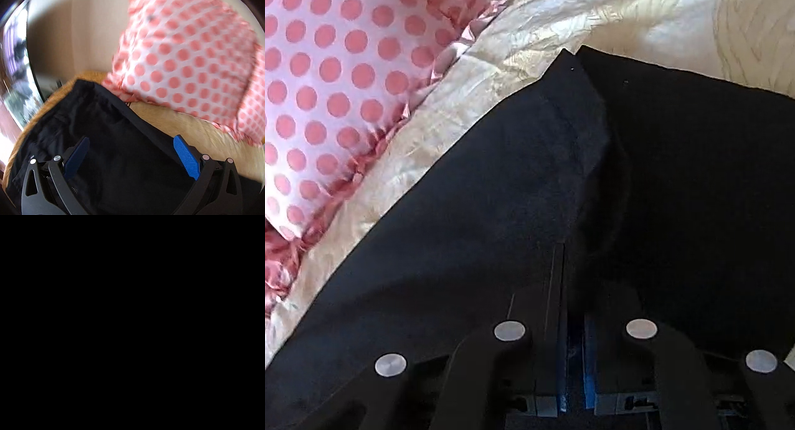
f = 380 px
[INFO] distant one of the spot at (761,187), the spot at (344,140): The spot at (344,140).
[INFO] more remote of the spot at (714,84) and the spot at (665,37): The spot at (665,37).
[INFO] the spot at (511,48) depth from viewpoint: 11.8 inches.
